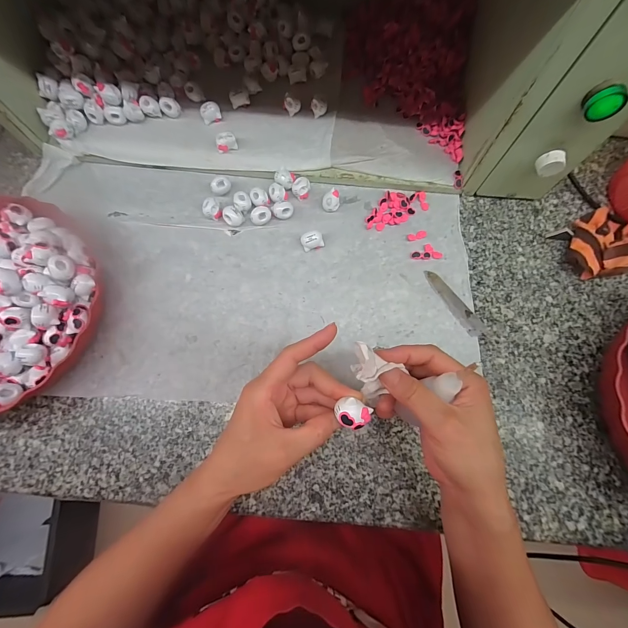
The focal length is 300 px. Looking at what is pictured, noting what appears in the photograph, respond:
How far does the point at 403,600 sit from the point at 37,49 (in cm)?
79.1

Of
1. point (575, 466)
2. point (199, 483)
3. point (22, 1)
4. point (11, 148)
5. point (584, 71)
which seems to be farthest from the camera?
point (11, 148)

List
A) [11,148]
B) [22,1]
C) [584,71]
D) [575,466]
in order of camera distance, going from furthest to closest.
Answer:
[11,148]
[22,1]
[575,466]
[584,71]

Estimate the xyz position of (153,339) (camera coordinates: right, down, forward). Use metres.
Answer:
(-0.183, 0.029, 0.343)

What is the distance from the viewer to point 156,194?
401mm

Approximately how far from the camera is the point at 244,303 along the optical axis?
0.36 meters

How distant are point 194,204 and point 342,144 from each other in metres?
0.21

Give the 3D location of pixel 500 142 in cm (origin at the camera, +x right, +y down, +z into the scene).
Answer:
(19.7, -18.2, 31.9)

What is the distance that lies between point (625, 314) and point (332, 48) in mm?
522

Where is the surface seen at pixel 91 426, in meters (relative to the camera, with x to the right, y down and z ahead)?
(-0.236, 0.119, 0.319)

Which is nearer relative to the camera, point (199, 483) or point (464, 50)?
point (199, 483)

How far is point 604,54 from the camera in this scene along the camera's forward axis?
23.7 cm

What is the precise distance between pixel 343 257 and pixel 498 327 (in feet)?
0.66

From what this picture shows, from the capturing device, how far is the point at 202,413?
32.3 cm

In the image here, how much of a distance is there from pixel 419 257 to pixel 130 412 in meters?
0.37

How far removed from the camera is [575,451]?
0.31 meters

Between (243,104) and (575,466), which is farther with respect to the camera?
(243,104)

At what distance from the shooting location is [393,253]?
14.80 inches

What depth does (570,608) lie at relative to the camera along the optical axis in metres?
0.83

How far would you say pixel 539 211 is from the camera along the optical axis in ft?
1.30

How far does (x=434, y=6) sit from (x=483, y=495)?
0.56 m

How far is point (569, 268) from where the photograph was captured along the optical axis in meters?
0.37

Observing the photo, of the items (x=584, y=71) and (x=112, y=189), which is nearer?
(x=584, y=71)
